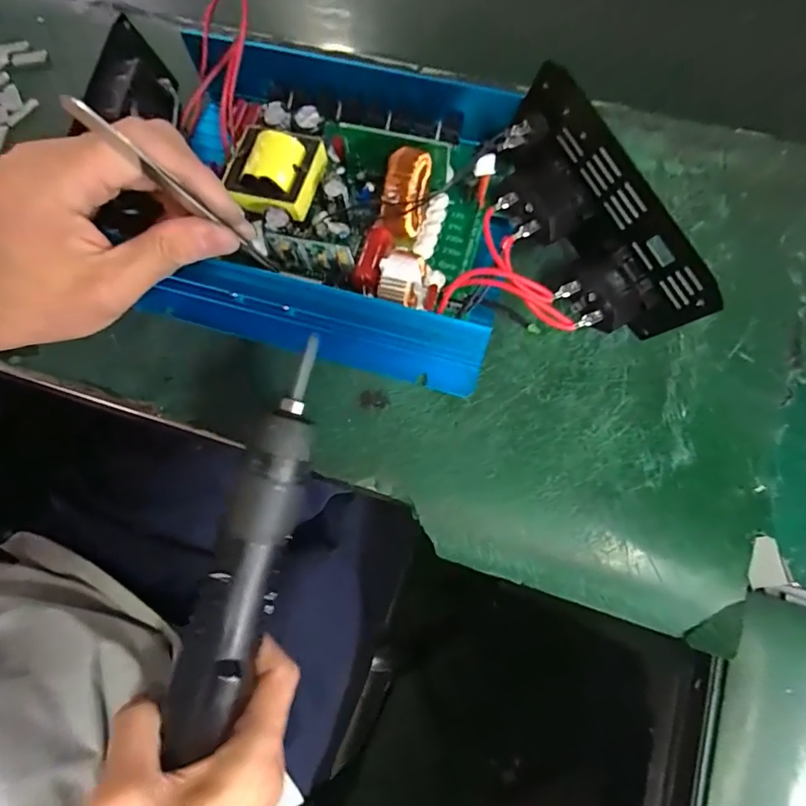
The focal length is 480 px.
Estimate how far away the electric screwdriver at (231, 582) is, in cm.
23.6
